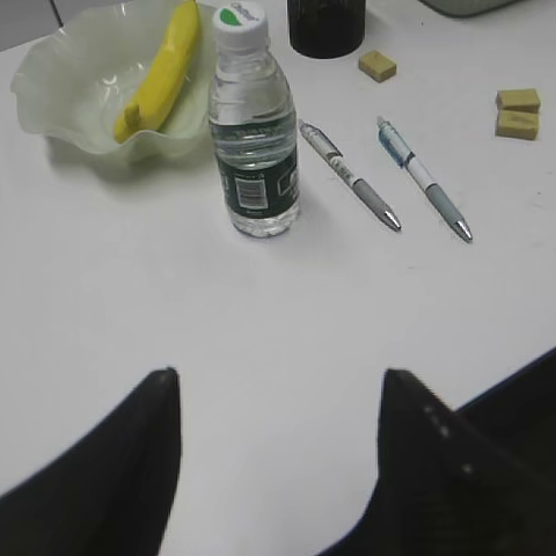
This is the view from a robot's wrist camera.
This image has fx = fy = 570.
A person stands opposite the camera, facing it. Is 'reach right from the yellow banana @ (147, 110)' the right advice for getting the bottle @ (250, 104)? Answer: no
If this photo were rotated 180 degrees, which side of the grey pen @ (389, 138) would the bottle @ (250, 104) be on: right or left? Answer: right
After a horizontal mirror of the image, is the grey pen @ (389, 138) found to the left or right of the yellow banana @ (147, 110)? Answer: left
